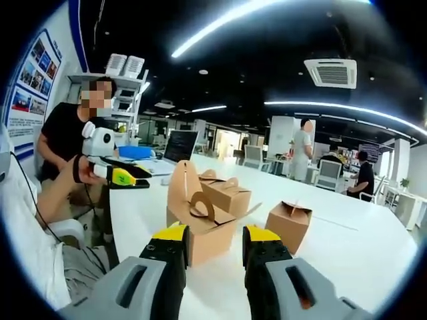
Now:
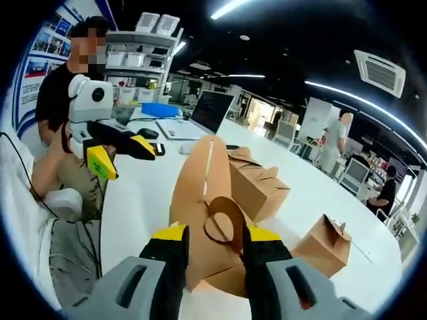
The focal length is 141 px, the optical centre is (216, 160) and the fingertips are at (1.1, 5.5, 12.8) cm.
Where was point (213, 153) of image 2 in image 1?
[187, 173]
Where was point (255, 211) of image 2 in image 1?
[227, 208]
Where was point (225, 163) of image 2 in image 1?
[197, 175]
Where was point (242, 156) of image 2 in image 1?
[210, 176]
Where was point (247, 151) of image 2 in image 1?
[213, 172]
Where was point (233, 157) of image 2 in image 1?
[203, 178]
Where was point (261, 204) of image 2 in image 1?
[228, 203]
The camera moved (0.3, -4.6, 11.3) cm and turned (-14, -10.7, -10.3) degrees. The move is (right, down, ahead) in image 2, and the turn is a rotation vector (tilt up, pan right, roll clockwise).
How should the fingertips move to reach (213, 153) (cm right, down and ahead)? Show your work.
In image 1: (187, 173)
Lens distortion: too large to triangulate
Estimated depth ≈ 17.1 cm
Right of the camera = (x - centre x) · depth / focal length = (213 - 216) · 17.1 / 141 = -0.4 cm
Down from the camera = (y - centre y) · depth / focal length = (153 - 160) · 17.1 / 141 = -0.8 cm
From the fingertips = (right, down, depth) - fingertips = (-0.4, -0.8, 17.1) - (1.1, 5.5, 12.8) = (-1.5, -6.3, 4.3) cm
Between the fingers? no
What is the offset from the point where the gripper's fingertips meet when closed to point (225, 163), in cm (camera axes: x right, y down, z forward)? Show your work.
In image 1: (197, 175)
Lens distortion: small
Without the rotation = (197, 175) rotated by (14, 10.7, 10.3) degrees = (224, 139)
Shift in y = 139 - 163 = -24 px
Pixels from centre = 139 - 160 = -21 px
Depth = (focal length · move down - pixels from centre · move ahead) / shift = (141 · (-4.6) - (-21) · 11.3) / (-24) = (-648.6 - (-237.3)) / (-24) = -411.3 / (-24) = 17.1 cm
Right of the camera = (x - centre x) · depth / focal length = (225 - 216) · 17.1 / 141 = 1.1 cm
Down from the camera = (y - centre y) · depth / focal length = (163 - 160) · 17.1 / 141 = 0.4 cm
From the fingertips = (right, down, depth) - fingertips = (1.1, 0.4, 17.1) - (1.1, 5.5, 12.8) = (0.0, -5.1, 4.3) cm
Between the fingers? no
